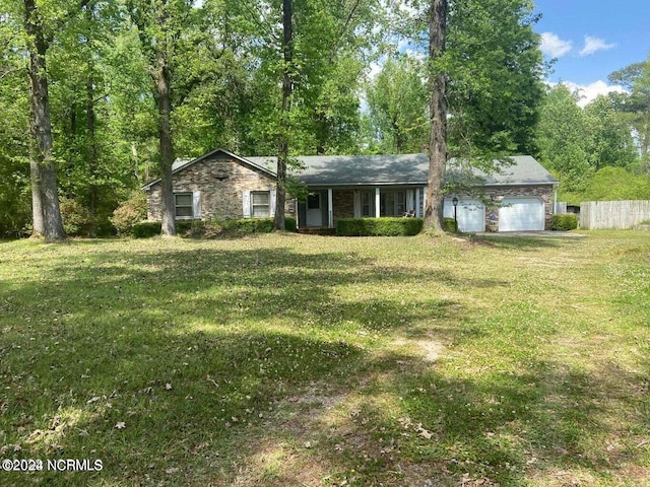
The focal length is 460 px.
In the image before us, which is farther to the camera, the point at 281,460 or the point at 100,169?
the point at 100,169

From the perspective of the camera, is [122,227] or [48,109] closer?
[48,109]

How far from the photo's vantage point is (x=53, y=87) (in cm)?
2114

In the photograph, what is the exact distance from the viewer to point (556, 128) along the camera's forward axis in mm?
45250

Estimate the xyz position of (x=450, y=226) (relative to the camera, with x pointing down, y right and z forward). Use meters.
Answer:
(-0.77, 5.79, 21.33)

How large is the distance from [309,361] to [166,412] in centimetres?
155

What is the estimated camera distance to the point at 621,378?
4.17 metres

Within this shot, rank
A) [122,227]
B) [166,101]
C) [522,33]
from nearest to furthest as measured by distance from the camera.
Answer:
[166,101], [122,227], [522,33]

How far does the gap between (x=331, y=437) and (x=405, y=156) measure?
26068 millimetres

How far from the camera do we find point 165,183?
19000 millimetres

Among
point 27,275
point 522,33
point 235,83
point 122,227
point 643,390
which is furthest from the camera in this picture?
point 522,33

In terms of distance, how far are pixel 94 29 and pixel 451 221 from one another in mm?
16443

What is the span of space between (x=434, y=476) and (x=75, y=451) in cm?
225

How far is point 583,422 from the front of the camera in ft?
11.0

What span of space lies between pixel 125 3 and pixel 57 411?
1979 cm

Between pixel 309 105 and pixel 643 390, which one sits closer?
pixel 643 390

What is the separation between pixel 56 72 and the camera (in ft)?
52.9

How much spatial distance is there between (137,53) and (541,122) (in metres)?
36.8

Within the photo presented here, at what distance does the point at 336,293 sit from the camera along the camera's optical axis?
7918 mm

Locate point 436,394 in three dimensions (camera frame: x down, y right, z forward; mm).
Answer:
(1259, 928, 3855)

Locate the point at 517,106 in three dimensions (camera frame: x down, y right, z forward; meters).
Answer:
(-10.51, 14.70, 35.28)

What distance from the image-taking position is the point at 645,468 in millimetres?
2801

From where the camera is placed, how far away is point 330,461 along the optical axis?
290 centimetres
